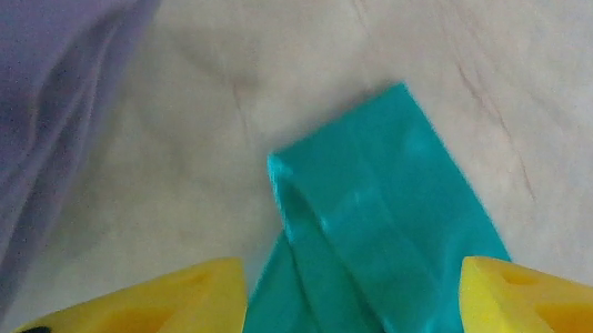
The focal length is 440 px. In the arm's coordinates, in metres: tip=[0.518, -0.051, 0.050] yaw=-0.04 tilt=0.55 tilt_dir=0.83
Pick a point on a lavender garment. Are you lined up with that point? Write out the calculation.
Lavender garment: pixel (78, 14)
Going straight down, the gripper lands at: (324, 251)
Gap right in the image ~ -0.047 m
Gap up in the image ~ 0.052 m
Image right, in the arm's axes = (cos(yaw), sin(yaw)) = (cos(-0.04), sin(-0.04)) = (0.999, -0.040)
Image up, in the arm's axes = (-sin(yaw), cos(yaw)) = (0.040, 0.999)
Move = gap right * image right + gap up * image up = -0.047 * (0.999, -0.040) + 0.052 * (0.040, 0.999) = (-0.045, 0.054) m
Target = tip + move = (0.518, -0.051) + (-0.045, 0.054) = (0.473, 0.003) m
Length of the move = sqrt((-0.045)**2 + 0.054**2) = 0.070 m
Lined up (within 0.02 m)? 0.070 >= 0.02, so no
